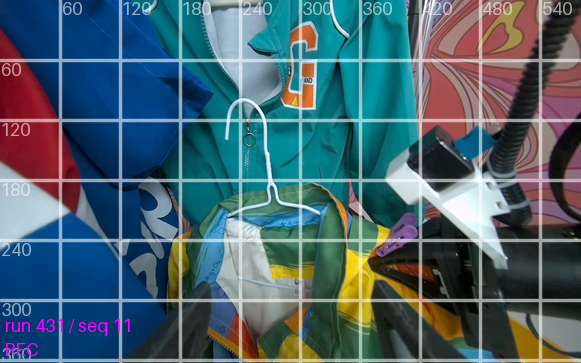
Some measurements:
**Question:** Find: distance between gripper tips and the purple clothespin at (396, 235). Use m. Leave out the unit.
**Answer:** 0.137

